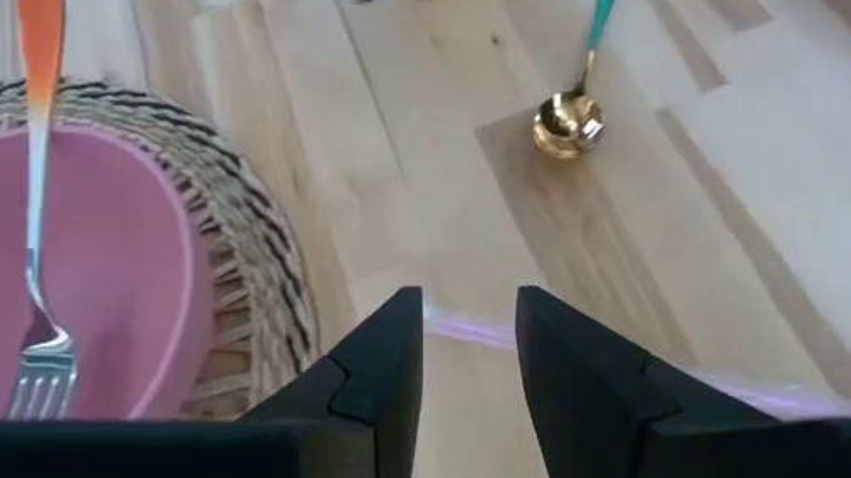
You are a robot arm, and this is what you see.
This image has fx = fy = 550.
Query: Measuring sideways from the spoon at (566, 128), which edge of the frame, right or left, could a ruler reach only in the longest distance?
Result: Left.
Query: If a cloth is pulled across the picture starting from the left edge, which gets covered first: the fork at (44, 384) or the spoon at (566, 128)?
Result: The fork.
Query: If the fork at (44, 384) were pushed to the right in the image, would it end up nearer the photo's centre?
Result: Yes.
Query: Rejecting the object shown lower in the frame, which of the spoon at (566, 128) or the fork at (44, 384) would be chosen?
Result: The spoon.
